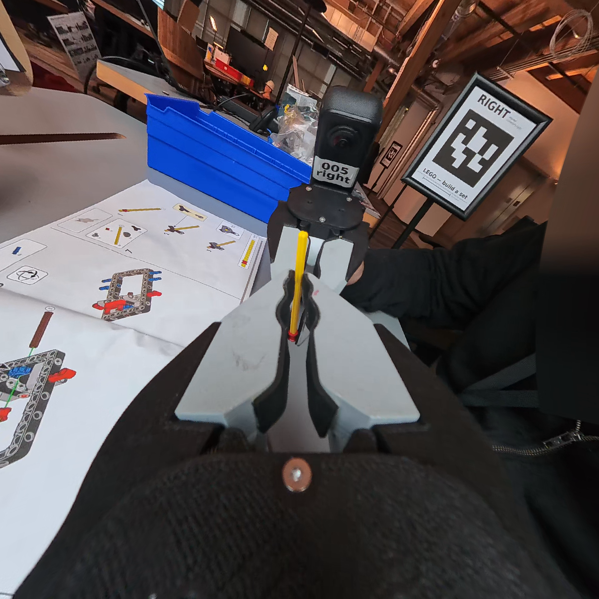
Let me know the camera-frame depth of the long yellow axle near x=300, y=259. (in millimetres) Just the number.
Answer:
140
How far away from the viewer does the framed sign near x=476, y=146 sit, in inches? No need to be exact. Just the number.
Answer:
29
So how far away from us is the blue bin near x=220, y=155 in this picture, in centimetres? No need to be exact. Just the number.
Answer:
41
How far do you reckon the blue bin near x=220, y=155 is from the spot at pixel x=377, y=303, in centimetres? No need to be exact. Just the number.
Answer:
35
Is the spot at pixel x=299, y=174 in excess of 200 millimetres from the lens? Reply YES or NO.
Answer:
YES
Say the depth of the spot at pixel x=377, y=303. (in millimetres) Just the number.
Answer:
384
